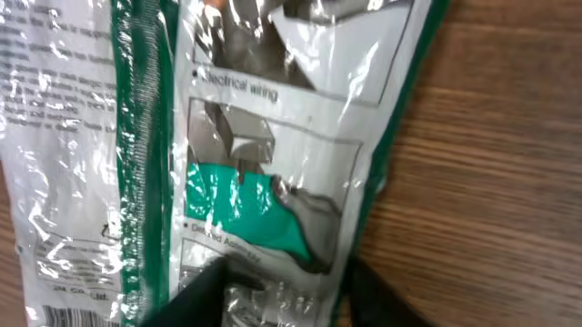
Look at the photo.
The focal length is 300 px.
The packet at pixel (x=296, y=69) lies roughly 62 millimeters from the fingertips.
